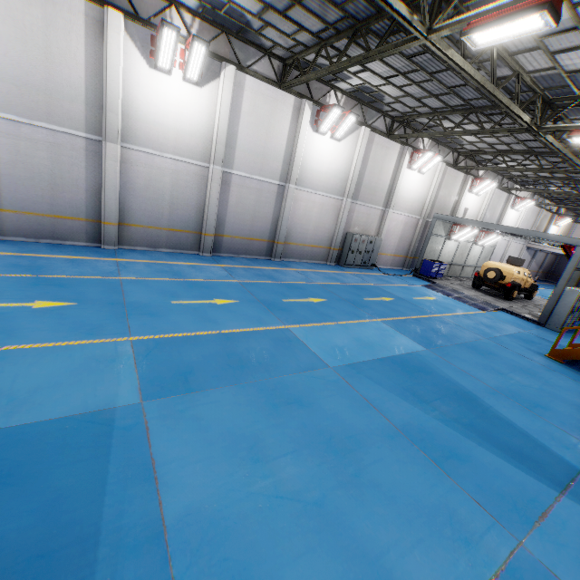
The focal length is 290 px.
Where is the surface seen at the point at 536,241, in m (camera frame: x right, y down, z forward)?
(18.24, -3.58, 21.42)

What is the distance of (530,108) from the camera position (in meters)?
12.4

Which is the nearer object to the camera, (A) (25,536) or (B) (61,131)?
(A) (25,536)

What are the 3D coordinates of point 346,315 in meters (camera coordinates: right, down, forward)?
(2.03, 0.93, 10.39)

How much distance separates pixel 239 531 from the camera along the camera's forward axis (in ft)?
10.6

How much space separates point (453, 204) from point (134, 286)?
78.6 ft

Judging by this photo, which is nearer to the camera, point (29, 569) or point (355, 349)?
point (29, 569)

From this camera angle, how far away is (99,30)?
31.6ft

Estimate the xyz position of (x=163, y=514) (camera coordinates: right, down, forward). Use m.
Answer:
(-1.40, 2.49, 3.22)

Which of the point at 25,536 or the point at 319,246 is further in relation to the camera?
the point at 319,246

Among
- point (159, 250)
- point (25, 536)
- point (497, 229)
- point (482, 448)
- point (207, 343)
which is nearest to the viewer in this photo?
point (25, 536)

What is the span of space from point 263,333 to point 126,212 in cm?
854

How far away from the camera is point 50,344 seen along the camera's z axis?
5.51m

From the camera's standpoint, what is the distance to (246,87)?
493 inches

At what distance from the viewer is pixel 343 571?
3.07m

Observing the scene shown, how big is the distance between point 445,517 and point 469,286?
2016 cm

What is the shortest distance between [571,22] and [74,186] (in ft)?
51.9

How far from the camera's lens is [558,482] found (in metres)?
4.93

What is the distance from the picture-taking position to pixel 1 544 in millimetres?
2705

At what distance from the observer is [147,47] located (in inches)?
409

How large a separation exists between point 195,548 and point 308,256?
51.0ft

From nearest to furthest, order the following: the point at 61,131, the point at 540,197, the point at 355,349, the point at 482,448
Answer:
the point at 482,448 < the point at 355,349 < the point at 61,131 < the point at 540,197

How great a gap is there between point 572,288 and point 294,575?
18374 millimetres
